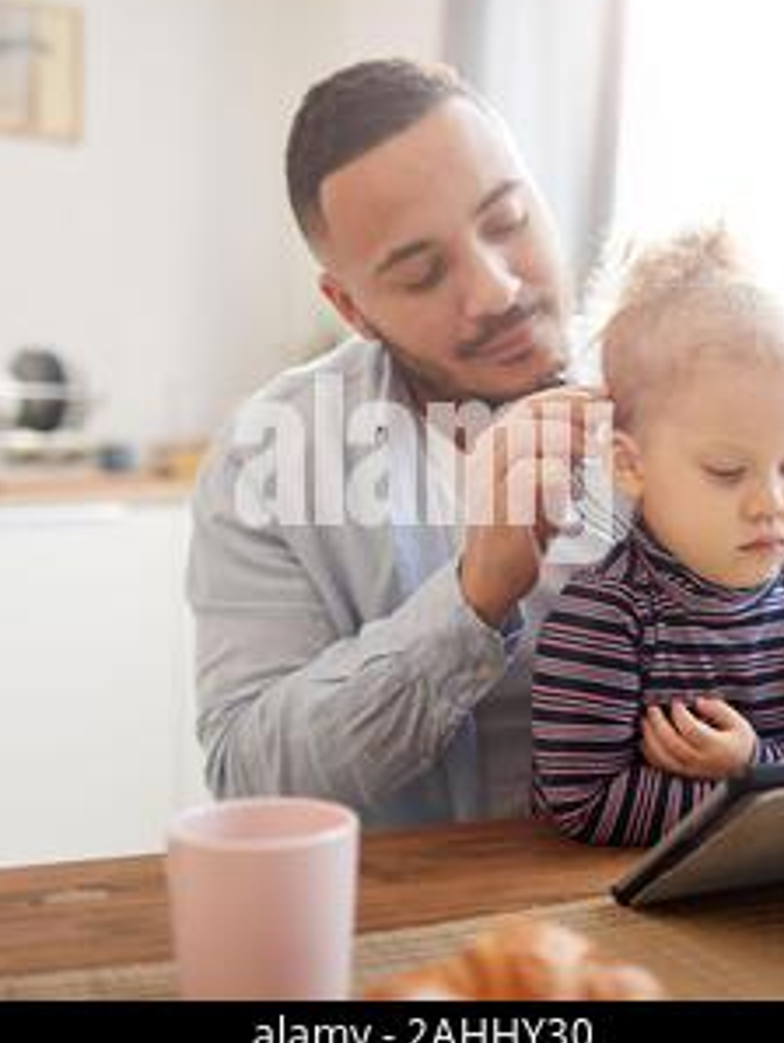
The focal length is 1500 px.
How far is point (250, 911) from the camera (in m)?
0.588
